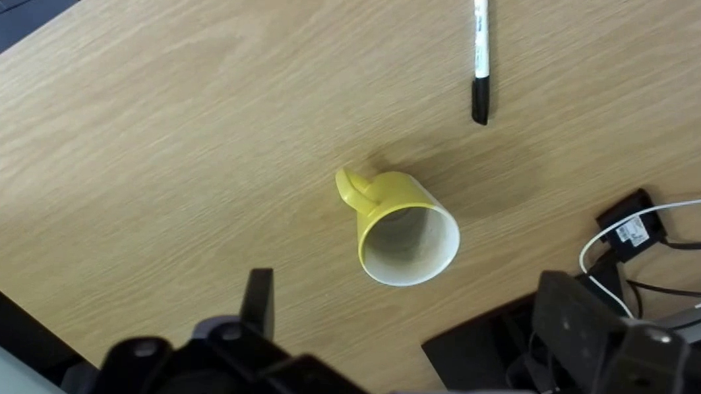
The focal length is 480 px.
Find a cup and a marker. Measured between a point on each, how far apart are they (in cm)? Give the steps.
Cup: at (384, 192), depth ~ 47.9 cm
Marker: at (480, 54), depth ~ 47.4 cm
Offset in the image plane ~ 16.5 cm
Depth offset = 47.9 - 47.4 = 0.5 cm
Distance = sqrt(offset in the image plane**2 + depth offset**2) = sqrt(16.5**2 + 0.5**2) = 16.5 cm
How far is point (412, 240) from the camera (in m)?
0.52
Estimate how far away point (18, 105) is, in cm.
46.8
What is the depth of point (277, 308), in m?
0.64
